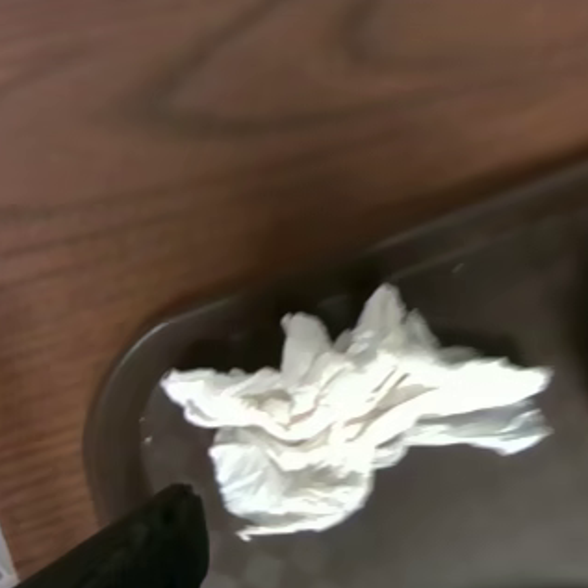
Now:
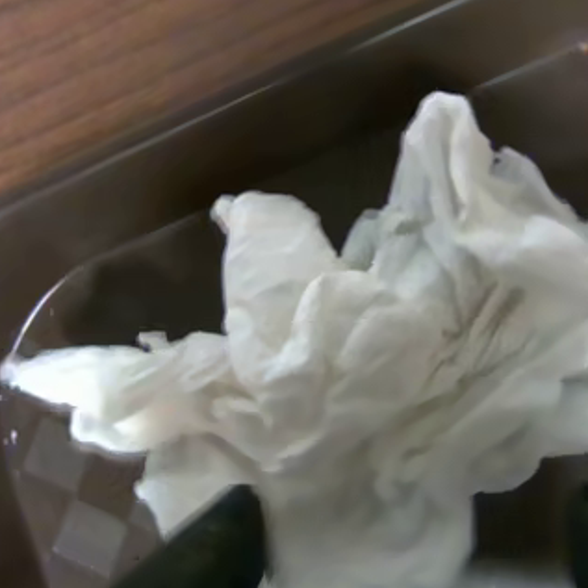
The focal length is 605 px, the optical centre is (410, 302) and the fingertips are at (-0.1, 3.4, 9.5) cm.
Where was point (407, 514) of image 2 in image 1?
[342, 470]
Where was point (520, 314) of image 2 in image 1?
[405, 384]
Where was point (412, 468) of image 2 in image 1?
[348, 448]
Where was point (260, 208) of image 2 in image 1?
[304, 321]
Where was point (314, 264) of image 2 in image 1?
[322, 349]
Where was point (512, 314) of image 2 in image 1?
[401, 383]
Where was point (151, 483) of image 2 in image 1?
[217, 448]
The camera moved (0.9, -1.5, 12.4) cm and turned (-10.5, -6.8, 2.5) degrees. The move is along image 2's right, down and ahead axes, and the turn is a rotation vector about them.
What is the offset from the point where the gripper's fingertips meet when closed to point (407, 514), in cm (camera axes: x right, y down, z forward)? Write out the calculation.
Same point in image 1: (342, 470)
Lens distortion: small
With the camera's turn undone = (342, 470) rotated by (10.5, 6.8, -2.5) degrees = (420, 356)
Disparity in y = 356 - 514 = -158 px
Pixels from centre = 356 - 302 = 54 px
Depth = (focal length · move down - pixels from centre · move ahead) / disparity = (605 · (-1.5) - 54 · 12.4) / (-158) = (-907.5 - 669.6) / (-158) = -1577.1 / (-158) = 10.0 cm
Right of the camera = (x - centre x) · depth / focal length = (407 - 410) · 10.0 / 605 = 0.0 cm
Down from the camera = (y - centre y) · depth / focal length = (514 - 302) · 10.0 / 605 = 3.5 cm
From the fingertips = (right, down, depth) - fingertips = (0.0, 3.5, 10.0) - (-0.1, 3.4, 9.5) = (0.1, 0.1, 0.5) cm
Between the fingers? yes
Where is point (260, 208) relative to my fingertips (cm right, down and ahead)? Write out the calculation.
Same point in image 1: (304, 321)
Lens distortion: small
With the camera's turn undone = (304, 321) rotated by (10.5, 6.8, -2.5) degrees = (375, 213)
Disparity in x = 375 - 260 = 115 px
Pixels from centre = 375 - 410 = -35 px
Depth = (focal length · move right - pixels from centre · move ahead) / disparity = (605 · 0.9 - (-35) · 12.4) / 115 = (544.5 - (-434)) / 115 = 978.5 / 115 = 8.5 cm
Right of the camera = (x - centre x) · depth / focal length = (260 - 410) · 8.5 / 605 = -2.1 cm
Down from the camera = (y - centre y) · depth / focal length = (208 - 302) · 8.5 / 605 = -1.3 cm
From the fingertips = (right, down, depth) - fingertips = (-2.1, -1.3, 8.5) - (-0.1, 3.4, 9.5) = (-2.0, -4.7, -1.0) cm
Between the fingers? no
